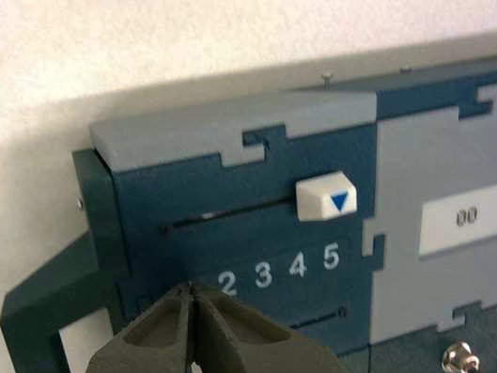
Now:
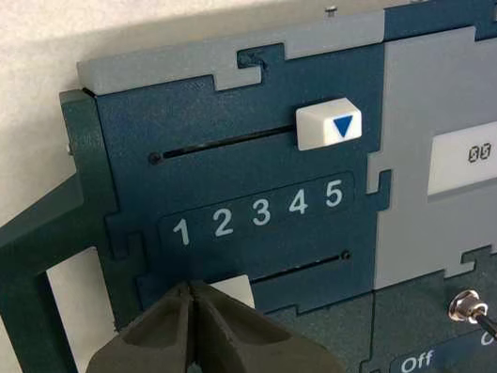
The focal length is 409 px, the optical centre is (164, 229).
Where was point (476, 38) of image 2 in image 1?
[460, 116]
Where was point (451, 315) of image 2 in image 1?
[444, 367]
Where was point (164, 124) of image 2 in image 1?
[175, 197]
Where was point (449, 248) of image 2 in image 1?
[441, 304]
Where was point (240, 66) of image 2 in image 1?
[246, 145]
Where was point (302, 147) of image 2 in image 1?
[301, 217]
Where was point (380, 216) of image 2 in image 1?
[374, 276]
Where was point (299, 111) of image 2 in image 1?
[298, 185]
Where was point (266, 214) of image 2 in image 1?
[267, 276]
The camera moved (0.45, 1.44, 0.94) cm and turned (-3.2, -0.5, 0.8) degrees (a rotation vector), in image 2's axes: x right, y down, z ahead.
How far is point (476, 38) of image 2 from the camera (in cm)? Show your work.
In image 1: (460, 116)
Lens distortion: small
With the camera's turn undone = (460, 116) rotated by (3.2, 0.5, -0.8) degrees = (469, 86)
Shift in y = 86 - 38 = 48 px
Pixels from centre = 86 - 229 = -143 px
Depth = (focal length * move down - pixels from centre * move ahead) / shift = (409 * 1.44 - (-143) * 0.94) / 48 = (588.96 - (-134.42)) / 48 = 723.38 / 48 = 15.1 cm
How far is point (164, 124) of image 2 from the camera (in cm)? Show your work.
In image 1: (175, 197)
Lens distortion: small
With the camera's turn undone = (175, 197) rotated by (3.2, 0.5, -0.8) degrees = (178, 174)
Shift in y = 174 - 124 = 50 px
Pixels from centre = 174 - 229 = -55 px
Depth = (focal length * move down - pixels from centre * move ahead) / shift = (409 * 1.44 - (-55) * 0.94) / 50 = (588.96 - (-51.7)) / 50 = 640.66 / 50 = 12.8 cm
